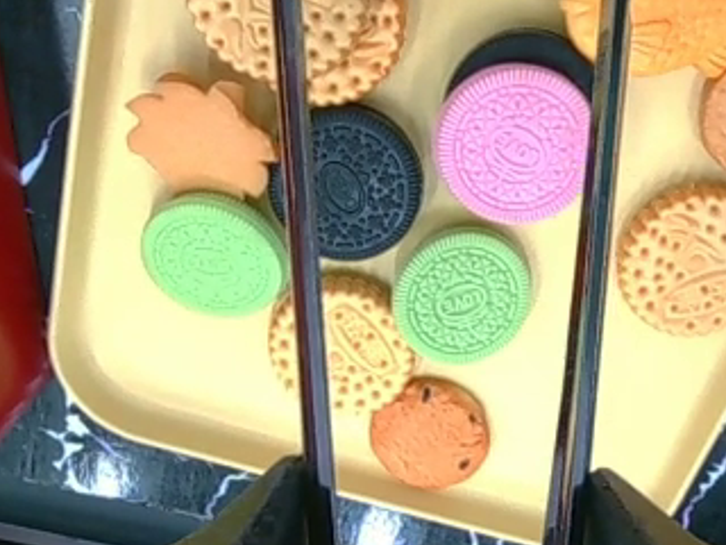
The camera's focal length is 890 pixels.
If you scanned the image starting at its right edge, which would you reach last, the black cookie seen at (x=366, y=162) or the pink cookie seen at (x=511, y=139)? the black cookie
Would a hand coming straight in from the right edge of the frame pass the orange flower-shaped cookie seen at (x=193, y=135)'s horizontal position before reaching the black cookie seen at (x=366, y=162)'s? no
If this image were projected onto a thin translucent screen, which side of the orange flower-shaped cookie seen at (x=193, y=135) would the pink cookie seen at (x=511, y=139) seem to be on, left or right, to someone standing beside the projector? right
